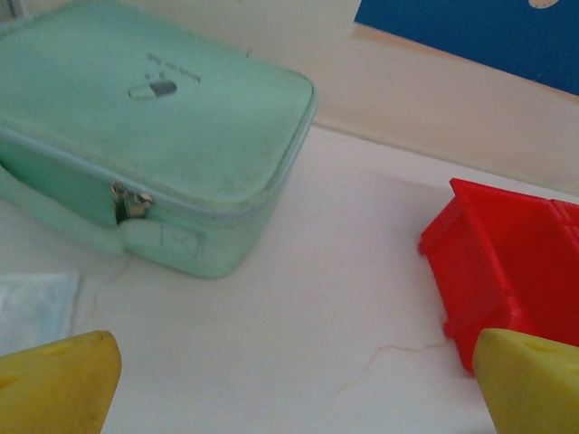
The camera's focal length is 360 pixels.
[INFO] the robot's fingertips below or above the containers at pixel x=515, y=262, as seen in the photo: Below
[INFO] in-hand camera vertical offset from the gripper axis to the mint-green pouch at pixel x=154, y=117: Up 24 millimeters
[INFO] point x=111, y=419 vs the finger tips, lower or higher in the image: Lower
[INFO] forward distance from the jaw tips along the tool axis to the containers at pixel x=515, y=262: 250 millimeters
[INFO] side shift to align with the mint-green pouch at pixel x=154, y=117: Left 105 millimeters
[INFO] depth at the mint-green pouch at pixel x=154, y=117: 265 millimeters
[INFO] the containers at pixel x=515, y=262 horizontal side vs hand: Right
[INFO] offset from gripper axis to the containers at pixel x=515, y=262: Right 236 millimeters, down 135 millimeters
